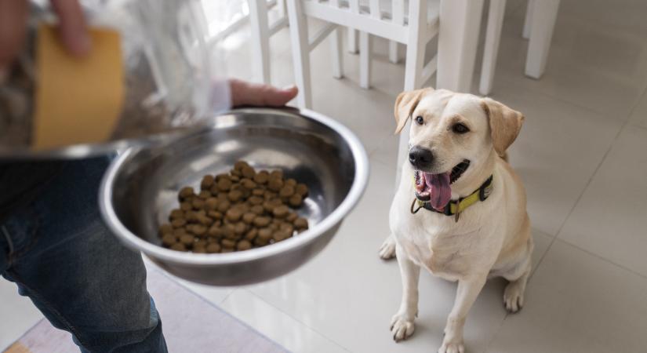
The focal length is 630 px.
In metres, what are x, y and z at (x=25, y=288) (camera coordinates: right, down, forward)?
(-0.48, 0.18, 1.02)

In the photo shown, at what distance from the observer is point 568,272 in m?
1.78

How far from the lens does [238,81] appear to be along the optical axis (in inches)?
39.4

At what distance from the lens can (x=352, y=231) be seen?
6.28 feet

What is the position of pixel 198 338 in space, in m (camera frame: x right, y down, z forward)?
(-0.33, 0.43, 1.68)

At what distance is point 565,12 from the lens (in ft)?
8.82

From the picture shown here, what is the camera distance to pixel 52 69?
0.53m

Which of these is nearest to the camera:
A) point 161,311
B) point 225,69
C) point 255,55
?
point 225,69

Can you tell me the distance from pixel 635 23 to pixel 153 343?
2.33 meters

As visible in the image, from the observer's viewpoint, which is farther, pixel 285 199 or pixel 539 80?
pixel 539 80

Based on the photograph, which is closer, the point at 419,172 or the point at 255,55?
the point at 419,172

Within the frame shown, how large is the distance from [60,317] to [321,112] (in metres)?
1.38

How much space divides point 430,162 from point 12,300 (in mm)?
1254

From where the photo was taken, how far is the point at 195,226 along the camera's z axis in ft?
3.10

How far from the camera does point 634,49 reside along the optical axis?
2.50 meters

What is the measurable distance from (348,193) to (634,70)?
6.30 feet

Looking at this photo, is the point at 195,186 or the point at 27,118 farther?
the point at 195,186

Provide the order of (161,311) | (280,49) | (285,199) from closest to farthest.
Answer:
(285,199), (161,311), (280,49)

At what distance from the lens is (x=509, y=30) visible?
262 centimetres

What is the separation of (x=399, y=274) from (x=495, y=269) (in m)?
0.29

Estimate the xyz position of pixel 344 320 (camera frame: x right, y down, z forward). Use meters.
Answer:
(0.06, 0.38, 1.70)

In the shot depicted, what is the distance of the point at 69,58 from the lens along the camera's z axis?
543mm

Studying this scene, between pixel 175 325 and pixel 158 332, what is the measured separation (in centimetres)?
47
